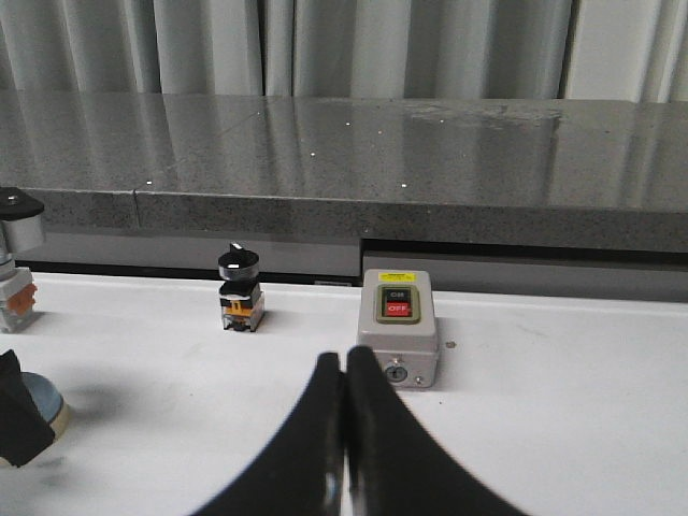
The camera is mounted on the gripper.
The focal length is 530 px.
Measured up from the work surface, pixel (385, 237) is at 0.059 metres.
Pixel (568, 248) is 0.049 metres above the work surface.
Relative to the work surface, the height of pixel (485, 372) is 0.000 metres.
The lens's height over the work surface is 0.264 metres.
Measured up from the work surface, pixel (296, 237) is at 0.051 metres.
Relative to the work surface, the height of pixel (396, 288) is 0.052 metres.
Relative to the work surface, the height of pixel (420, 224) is 0.074 metres.
